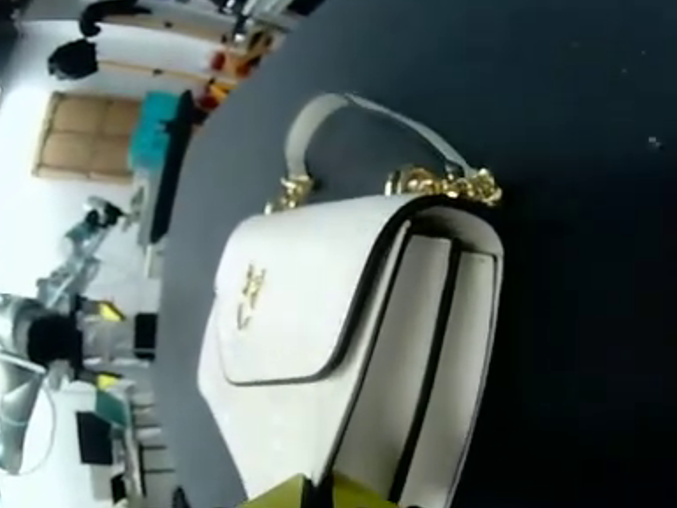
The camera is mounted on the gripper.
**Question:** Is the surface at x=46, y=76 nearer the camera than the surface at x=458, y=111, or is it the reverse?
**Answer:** The surface at x=458, y=111

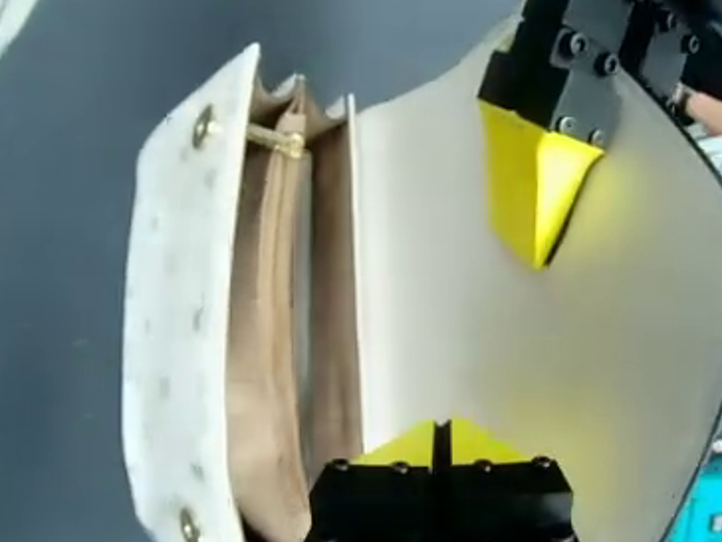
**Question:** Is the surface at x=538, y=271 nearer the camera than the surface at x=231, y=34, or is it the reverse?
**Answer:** The surface at x=538, y=271

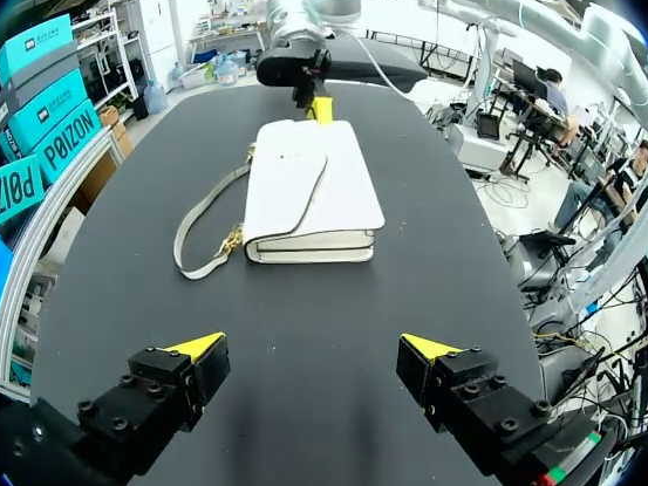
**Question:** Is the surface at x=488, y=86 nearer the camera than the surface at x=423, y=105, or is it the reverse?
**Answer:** The surface at x=488, y=86

